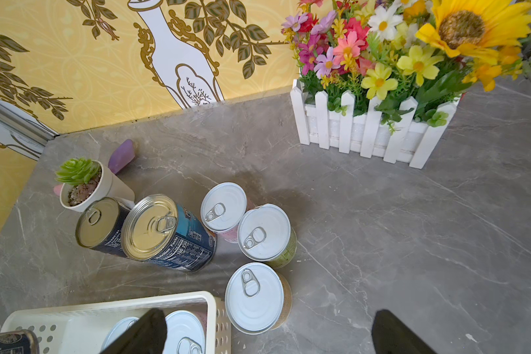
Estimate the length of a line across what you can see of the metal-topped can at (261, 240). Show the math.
True size ≈ 7.4 cm
Edge pixels: (241, 249), (291, 227)
Size in pixels = sqrt((291 - 241)^2 + (249 - 227)^2) = 55 px
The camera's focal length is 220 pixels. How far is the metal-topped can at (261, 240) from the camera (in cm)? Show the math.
Depth = focal length * true size / size in pixels = 220 * 7.4 / 55 = 29.6 cm
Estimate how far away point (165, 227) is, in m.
0.292
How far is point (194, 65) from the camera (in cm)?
48.2
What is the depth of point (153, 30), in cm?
42.4
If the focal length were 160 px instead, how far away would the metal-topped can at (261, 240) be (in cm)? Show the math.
Depth = focal length * true size / size in pixels = 160 * 7.4 / 55 = 21.5 cm
